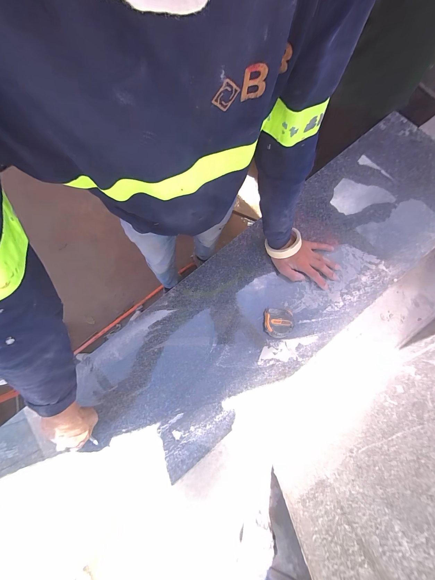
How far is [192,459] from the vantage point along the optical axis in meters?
0.537

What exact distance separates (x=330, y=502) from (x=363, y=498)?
0.180 feet

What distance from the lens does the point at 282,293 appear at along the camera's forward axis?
0.611 m

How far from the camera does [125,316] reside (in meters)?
1.418

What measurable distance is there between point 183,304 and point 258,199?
1.107 metres

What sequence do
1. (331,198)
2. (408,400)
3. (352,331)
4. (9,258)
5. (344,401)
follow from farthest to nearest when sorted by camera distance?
1. (331,198)
2. (352,331)
3. (344,401)
4. (408,400)
5. (9,258)

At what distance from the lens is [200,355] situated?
0.588 metres

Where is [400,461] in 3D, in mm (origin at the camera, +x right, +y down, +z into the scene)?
(273, 257, 335)

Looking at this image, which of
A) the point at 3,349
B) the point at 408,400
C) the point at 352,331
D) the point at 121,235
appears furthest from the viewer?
the point at 121,235

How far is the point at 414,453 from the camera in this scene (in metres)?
0.334

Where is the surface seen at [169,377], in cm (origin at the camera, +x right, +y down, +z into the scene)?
(-12.5, 22.6, 57.8)

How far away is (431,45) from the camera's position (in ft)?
1.845

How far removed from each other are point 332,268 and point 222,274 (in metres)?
0.299

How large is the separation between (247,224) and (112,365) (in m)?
1.269

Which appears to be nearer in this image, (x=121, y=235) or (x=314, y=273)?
(x=314, y=273)

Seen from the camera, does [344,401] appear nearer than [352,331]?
Yes

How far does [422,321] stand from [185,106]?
754mm

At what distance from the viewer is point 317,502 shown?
370mm

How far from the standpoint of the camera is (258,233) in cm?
65.2

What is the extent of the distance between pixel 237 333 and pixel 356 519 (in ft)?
1.226

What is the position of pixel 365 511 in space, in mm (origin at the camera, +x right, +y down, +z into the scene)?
(205, 305, 309)

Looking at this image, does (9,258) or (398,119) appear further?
(398,119)

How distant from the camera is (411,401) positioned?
0.418 meters
